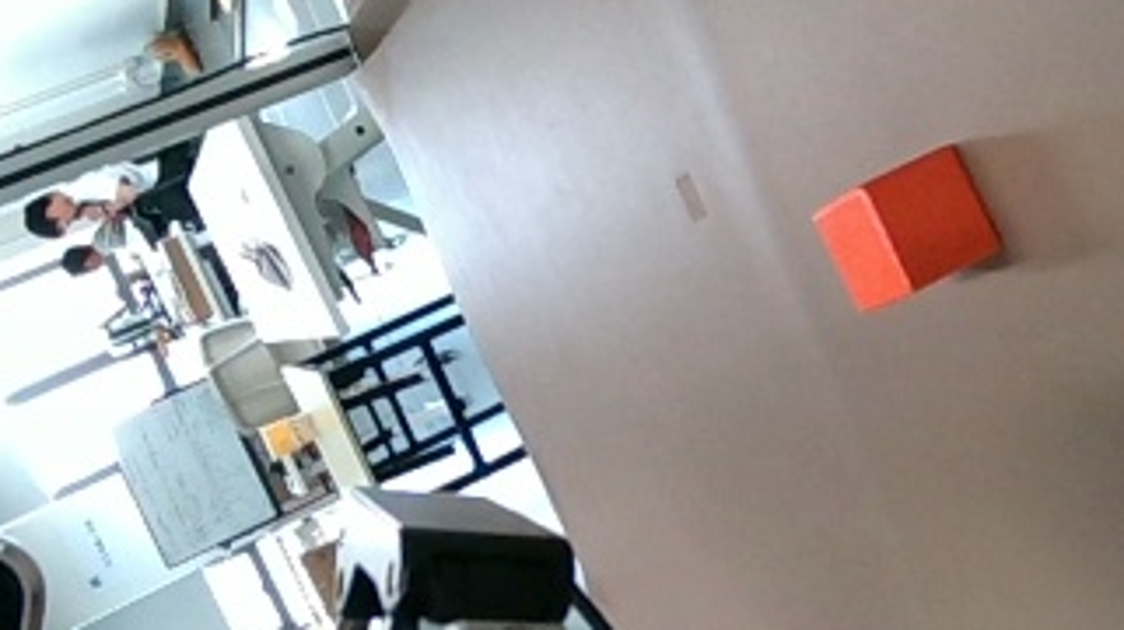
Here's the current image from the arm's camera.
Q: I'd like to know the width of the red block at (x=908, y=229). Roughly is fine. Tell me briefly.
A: The real-world width of the red block at (x=908, y=229) is close to 7 centimeters.
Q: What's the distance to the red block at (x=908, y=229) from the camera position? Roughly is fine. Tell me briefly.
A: Measured from the camera, the red block at (x=908, y=229) is 55 centimeters away.
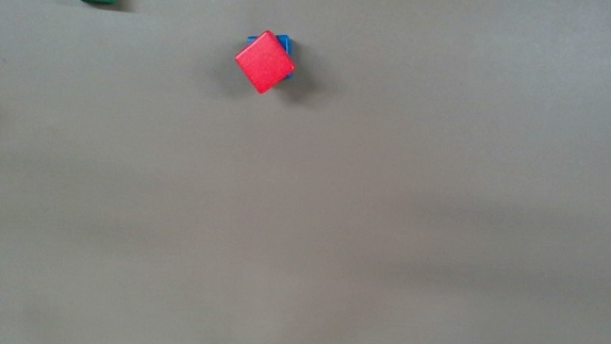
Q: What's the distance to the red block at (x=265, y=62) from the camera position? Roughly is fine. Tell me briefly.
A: Measured from the camera, the red block at (x=265, y=62) is 46 centimeters away.
